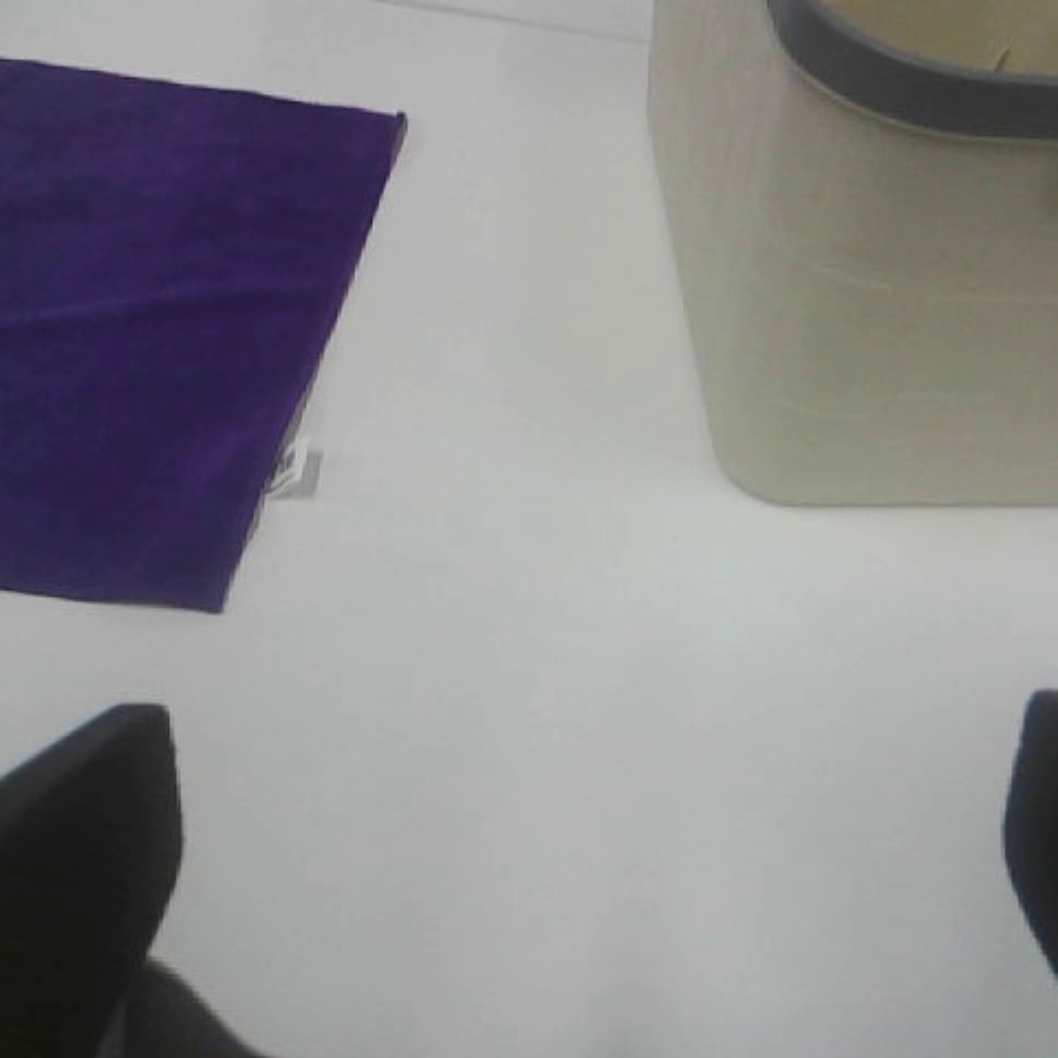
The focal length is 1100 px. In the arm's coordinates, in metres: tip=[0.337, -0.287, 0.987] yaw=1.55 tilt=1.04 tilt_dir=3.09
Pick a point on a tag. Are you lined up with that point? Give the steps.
Tag: pixel (296, 470)
Going straight down, the gripper lands: below the image
Error right in the image ~ -0.096 m
Error up in the image ~ 0.232 m
Image right, in the arm's axes = (cos(yaw), sin(yaw)) = (cos(1.55), sin(1.55)) = (0.021, 1.000)
Image up, in the arm's axes = (-sin(yaw), cos(yaw)) = (-1.000, 0.021)
Move = error right * image right + error up * image up = -0.096 * (0.021, 1.000) + 0.232 * (-1.000, 0.021) = (-0.234, -0.091) m
Goal = tip + move = (0.337, -0.287) + (-0.234, -0.091) = (0.103, -0.378) m
Distance to move = sqrt((-0.234)**2 + (-0.091)**2) = 0.251 m
Lined up (within 0.02 m)? 0.251 >= 0.02, so no
